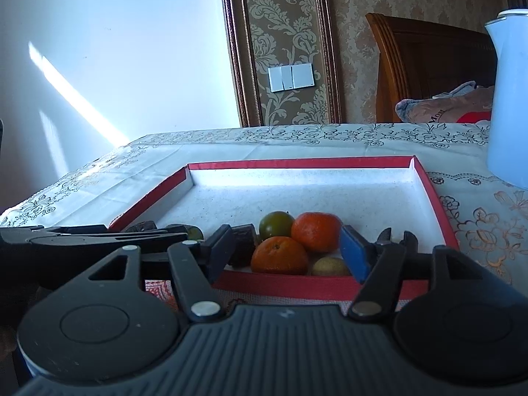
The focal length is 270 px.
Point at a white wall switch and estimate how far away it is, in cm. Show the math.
Position in the image: (303, 78)
Endpoints: (301, 63), (304, 87)
Span in the image = sqrt((304 - 301)^2 + (87 - 63)^2) = 24 px
Actual span: about 9.2 cm
Depth = focal length * actual span / span in the image = 270 * 9.2 / 24 = 103.5 cm
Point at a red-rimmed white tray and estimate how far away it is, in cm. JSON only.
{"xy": [372, 194], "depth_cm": 30.6}
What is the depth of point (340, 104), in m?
1.096
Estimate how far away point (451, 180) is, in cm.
31.0
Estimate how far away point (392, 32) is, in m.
1.069
